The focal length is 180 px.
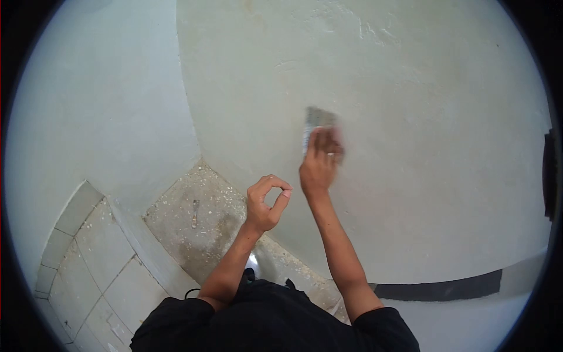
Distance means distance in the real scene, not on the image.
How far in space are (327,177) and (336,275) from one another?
0.244 metres

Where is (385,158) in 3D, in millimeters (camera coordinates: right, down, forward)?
(197, -32, 301)

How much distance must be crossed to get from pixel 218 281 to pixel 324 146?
38.5 centimetres

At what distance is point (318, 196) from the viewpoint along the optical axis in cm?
40.6

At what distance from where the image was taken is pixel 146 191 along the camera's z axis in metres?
0.869

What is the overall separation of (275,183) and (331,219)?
0.566 feet

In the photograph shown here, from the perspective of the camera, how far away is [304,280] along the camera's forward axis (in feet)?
4.400

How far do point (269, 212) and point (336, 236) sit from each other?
0.573 ft

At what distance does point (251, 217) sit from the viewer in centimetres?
34.2

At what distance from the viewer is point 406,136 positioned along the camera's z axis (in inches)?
9.45

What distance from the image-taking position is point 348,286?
33.2 cm

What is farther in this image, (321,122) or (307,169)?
(307,169)

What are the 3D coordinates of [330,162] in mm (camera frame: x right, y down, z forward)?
(104, -27, 382)

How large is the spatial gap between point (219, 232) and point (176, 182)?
422mm

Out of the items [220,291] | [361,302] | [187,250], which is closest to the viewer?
[361,302]

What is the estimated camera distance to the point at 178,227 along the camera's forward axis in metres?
0.896

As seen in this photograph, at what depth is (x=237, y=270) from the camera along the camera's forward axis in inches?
14.04

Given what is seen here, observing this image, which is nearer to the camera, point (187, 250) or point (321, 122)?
point (321, 122)

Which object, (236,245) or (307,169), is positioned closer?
(236,245)

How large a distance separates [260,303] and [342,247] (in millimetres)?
404

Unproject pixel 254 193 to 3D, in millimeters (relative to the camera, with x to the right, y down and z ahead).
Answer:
(-50, 33, 325)

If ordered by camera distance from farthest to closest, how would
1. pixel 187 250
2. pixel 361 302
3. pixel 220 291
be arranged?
pixel 187 250 > pixel 220 291 > pixel 361 302

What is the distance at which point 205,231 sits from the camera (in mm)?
921
